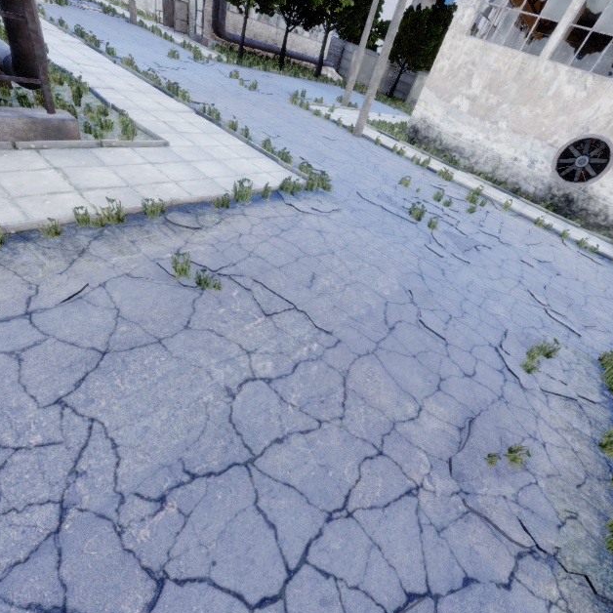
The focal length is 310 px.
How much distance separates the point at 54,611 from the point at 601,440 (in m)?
6.79

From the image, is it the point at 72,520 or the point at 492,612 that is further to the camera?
the point at 492,612

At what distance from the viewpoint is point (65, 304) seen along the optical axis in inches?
162

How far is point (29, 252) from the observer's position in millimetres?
4594

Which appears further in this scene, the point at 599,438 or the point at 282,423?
the point at 599,438

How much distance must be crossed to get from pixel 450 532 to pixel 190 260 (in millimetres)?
5192

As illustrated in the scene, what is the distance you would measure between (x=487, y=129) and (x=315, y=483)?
1984cm

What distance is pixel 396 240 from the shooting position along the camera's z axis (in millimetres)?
8369

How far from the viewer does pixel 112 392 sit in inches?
135

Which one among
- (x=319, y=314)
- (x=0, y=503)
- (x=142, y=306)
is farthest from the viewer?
(x=319, y=314)

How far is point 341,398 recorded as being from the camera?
418cm

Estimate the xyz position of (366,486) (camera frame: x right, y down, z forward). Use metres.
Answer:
(0.66, 1.98, 3.43)

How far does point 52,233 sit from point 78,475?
12.9 feet

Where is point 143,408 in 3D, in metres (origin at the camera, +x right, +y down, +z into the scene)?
(-1.76, 1.11, 3.41)

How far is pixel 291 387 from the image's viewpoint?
411cm

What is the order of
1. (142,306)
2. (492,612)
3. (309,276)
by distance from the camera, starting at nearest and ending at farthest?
(492,612) < (142,306) < (309,276)

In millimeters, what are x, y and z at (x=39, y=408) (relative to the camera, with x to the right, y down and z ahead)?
(-2660, 1016, 3134)

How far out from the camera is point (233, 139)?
10.9m

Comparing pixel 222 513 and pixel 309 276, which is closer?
pixel 222 513

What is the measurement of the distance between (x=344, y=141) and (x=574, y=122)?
10.6 m

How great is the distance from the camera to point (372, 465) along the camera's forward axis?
143 inches

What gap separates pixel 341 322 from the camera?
17.4 ft

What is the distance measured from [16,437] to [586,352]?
31.4ft
